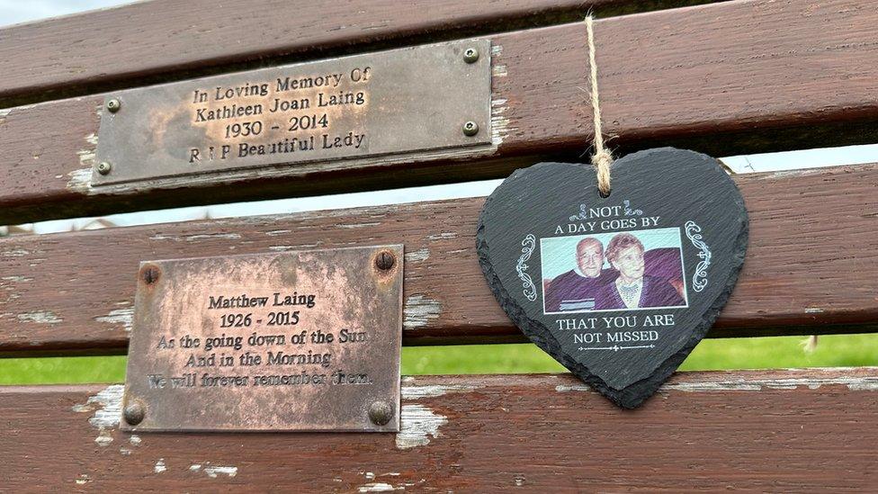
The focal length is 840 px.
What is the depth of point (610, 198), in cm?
31.5
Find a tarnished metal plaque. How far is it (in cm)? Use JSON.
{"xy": [300, 112], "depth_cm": 36.5}
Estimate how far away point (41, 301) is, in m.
0.374
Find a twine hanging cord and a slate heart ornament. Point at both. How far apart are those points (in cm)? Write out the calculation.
Twine hanging cord: pixel (598, 141), depth ≈ 32.2 cm
Slate heart ornament: pixel (616, 264), depth ≈ 30.7 cm
Difference across the image ≈ 4.7 cm
Depth difference = 32.2 - 30.7 = 1.5 cm
Distance = √(difference across the image² + depth difference²) = √(4.7² + 1.5²) = 4.9 cm
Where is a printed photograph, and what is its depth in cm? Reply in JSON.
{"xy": [613, 271], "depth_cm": 30.6}
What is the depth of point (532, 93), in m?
0.344
